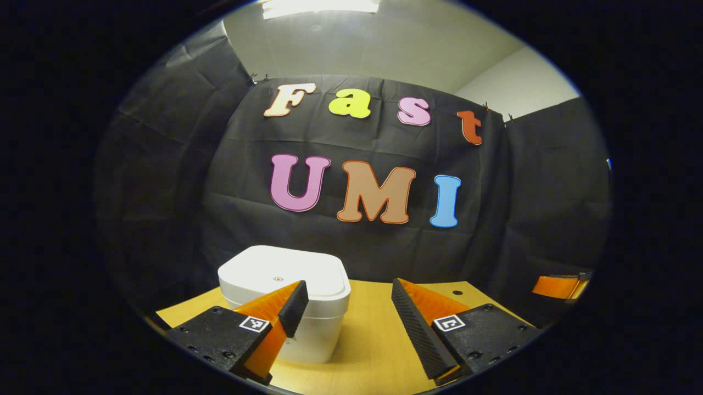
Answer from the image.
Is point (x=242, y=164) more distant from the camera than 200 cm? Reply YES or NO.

NO

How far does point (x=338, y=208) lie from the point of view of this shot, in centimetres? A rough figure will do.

~77 cm

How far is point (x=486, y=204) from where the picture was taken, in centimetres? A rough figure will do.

~70 cm

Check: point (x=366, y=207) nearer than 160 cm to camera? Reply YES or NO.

YES

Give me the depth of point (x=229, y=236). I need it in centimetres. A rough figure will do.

~75 cm

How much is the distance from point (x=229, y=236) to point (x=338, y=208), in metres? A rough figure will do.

~0.63 m

